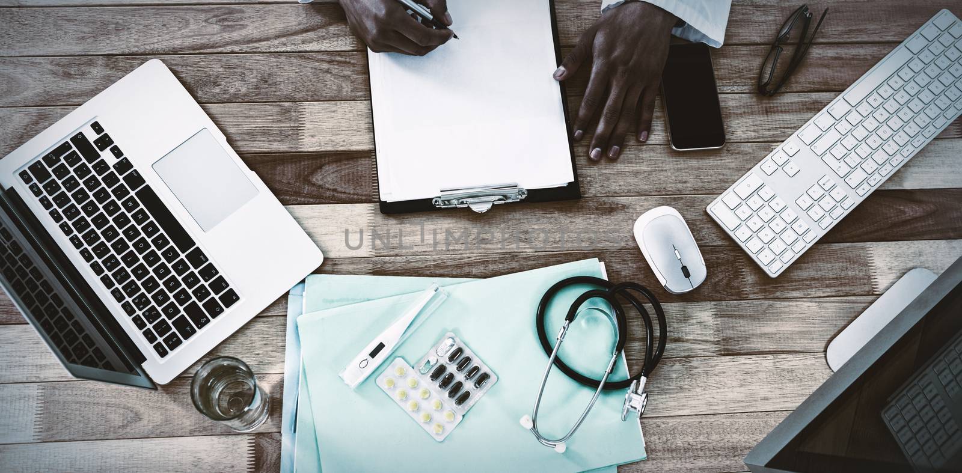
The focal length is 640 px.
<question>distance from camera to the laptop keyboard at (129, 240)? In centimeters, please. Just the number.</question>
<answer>72.3</answer>
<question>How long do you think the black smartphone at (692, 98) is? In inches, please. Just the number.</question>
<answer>5.2</answer>
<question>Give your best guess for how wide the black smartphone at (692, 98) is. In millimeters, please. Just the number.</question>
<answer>70</answer>
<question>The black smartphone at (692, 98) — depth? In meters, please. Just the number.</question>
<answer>0.796</answer>
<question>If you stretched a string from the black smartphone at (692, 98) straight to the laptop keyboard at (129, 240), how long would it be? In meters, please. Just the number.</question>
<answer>0.686</answer>
